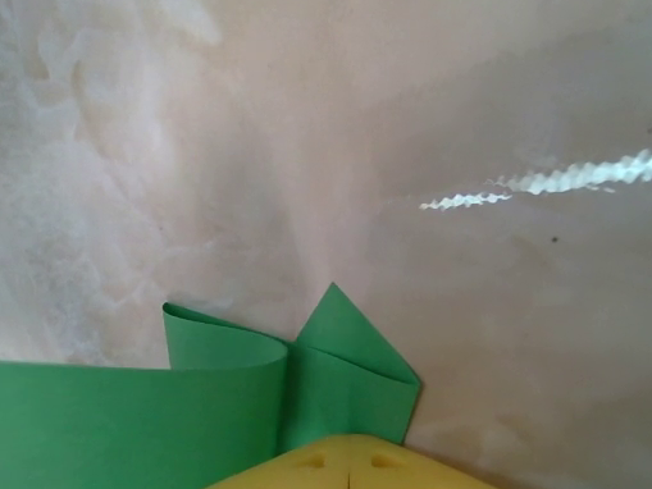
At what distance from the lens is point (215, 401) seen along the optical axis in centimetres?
8.4

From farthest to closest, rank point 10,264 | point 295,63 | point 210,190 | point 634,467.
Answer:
point 10,264 > point 210,190 > point 295,63 > point 634,467

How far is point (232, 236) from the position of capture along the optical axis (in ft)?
0.327

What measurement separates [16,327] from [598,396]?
0.221 metres

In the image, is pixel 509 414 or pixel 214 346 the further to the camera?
pixel 214 346

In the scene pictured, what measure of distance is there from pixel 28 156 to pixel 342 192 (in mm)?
120

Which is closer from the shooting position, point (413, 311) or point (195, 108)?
point (413, 311)

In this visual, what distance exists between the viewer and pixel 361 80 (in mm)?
72

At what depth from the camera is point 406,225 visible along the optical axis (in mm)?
73

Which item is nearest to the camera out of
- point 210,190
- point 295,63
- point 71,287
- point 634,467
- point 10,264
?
point 634,467

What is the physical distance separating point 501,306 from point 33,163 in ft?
0.474

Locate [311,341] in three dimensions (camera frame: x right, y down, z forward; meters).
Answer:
(-0.003, 0.018, 0.092)

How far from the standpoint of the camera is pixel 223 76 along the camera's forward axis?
0.090m

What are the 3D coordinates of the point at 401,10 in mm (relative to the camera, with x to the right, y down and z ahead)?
(10, -30, 65)

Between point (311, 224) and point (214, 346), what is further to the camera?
point (214, 346)

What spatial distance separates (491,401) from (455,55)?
0.047 metres

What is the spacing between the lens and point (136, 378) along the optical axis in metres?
0.081

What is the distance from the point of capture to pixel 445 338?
7.3 cm

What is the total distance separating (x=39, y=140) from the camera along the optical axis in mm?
147

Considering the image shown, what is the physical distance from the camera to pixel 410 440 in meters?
0.082

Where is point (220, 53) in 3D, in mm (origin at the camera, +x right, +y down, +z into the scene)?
(-18, -33, 89)
